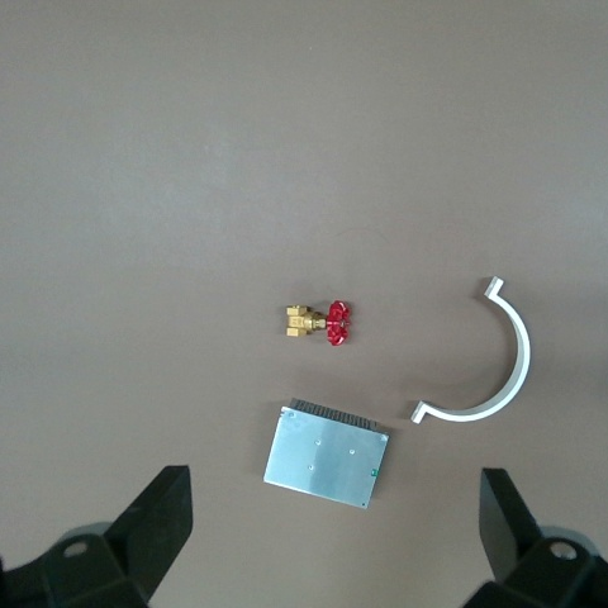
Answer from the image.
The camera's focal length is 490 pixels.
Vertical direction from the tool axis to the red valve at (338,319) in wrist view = up
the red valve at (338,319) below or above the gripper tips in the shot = above
